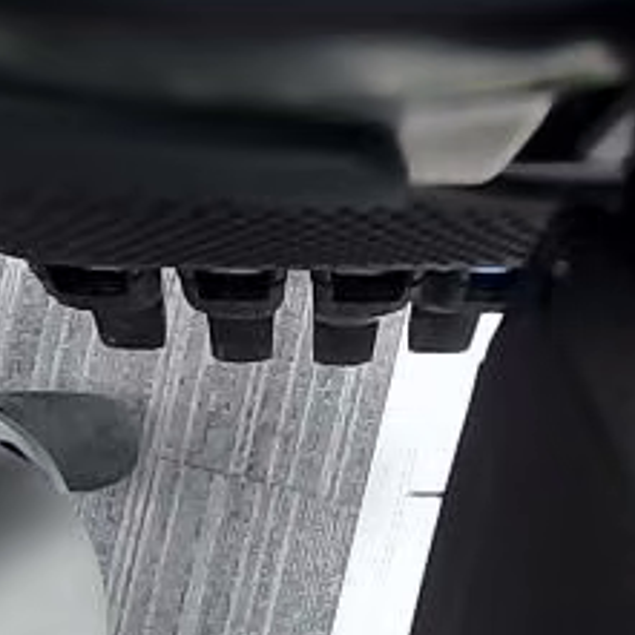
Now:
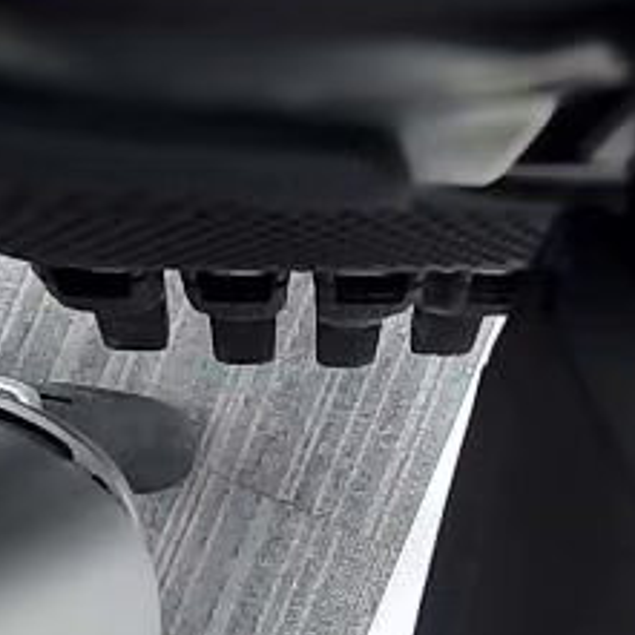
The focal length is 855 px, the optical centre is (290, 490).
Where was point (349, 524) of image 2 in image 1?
[306, 487]
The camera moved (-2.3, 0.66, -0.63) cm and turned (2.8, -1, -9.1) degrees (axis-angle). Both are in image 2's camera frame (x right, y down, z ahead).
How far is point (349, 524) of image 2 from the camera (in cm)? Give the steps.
Same point in image 1: (306, 487)
Lens distortion: small
With the camera's turn undone = (306, 487) rotated by (-2.8, 1, 9.1) degrees = (318, 532)
Parallax in x = 318 − 349 = -31 px
Pixels from centre = 318 − 290 = 28 px
Depth = (focal length × move right − pixels from centre × move ahead) ÷ parallax = (855 × (-2.3) − 28 × (-0.63)) ÷ (-31) = (-1966.5 − (-17.64)) ÷ (-31) = -1948.86 ÷ (-31) = 62.9 cm
